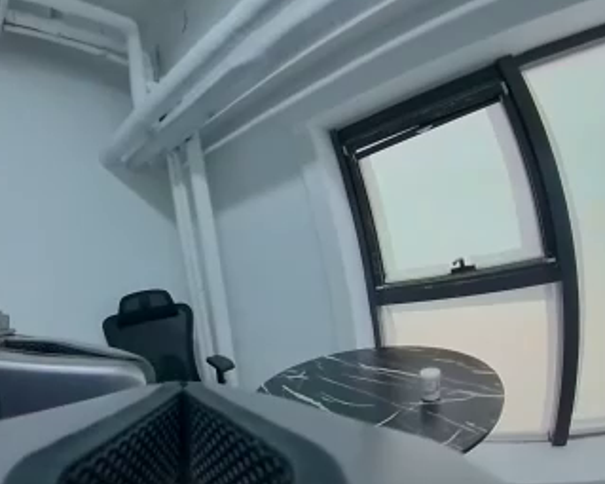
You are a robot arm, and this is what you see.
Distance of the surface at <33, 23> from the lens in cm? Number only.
84.8

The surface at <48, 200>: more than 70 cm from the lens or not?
Yes

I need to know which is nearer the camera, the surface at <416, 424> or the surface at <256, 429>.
surface at <256, 429>

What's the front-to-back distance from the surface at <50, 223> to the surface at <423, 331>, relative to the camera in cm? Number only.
41.0

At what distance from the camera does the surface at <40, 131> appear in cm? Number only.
108.1

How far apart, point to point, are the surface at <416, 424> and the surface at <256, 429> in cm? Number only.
78.8

